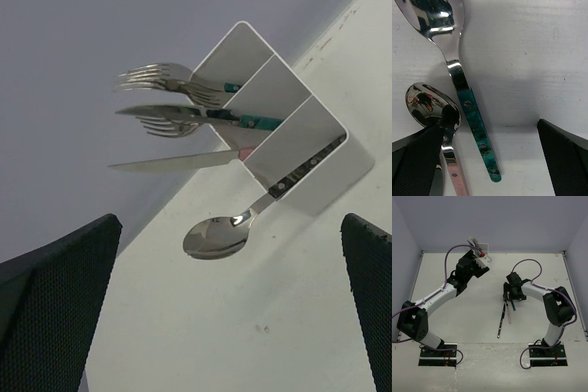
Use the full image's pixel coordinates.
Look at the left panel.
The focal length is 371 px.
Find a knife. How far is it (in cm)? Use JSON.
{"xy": [174, 163], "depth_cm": 33.1}
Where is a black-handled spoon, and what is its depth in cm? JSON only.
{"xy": [218, 234], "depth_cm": 30.2}
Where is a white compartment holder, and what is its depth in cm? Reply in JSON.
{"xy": [315, 144], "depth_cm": 38.3}
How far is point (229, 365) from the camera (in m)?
0.404
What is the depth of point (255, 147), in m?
0.362
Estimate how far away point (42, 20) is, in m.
0.363
